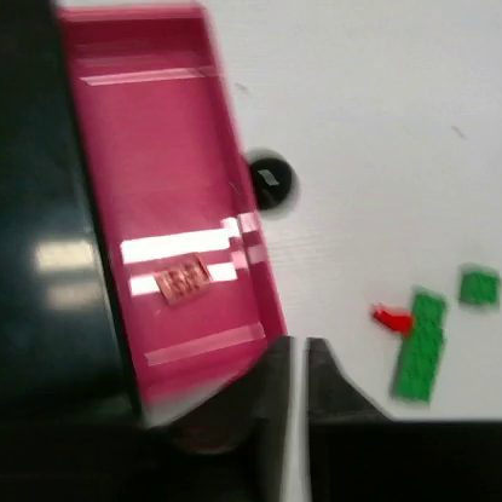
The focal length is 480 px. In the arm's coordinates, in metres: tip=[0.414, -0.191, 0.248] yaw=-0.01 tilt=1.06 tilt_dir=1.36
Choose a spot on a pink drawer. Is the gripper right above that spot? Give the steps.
Pink drawer: pixel (155, 182)
Going straight down, the gripper lands at: (246, 353)
Error right in the picture ~ -0.047 m
Error up in the picture ~ 0.083 m
Picture right, in the arm's axes = (cos(yaw), sin(yaw)) = (cos(-0.01), sin(-0.01)) = (1.000, -0.010)
Picture up, in the arm's axes = (-sin(yaw), cos(yaw)) = (0.010, 1.000)
Move = error right * picture right + error up * picture up = -0.047 * (1.000, -0.010) + 0.083 * (0.010, 1.000) = (-0.046, 0.083) m
Target = tip + move = (0.414, -0.191) + (-0.046, 0.083) = (0.368, -0.108) m
Distance to move = sqrt((-0.046)**2 + 0.083**2) = 0.095 m
Lined up (within 0.02 m)? 0.095 >= 0.02, so no
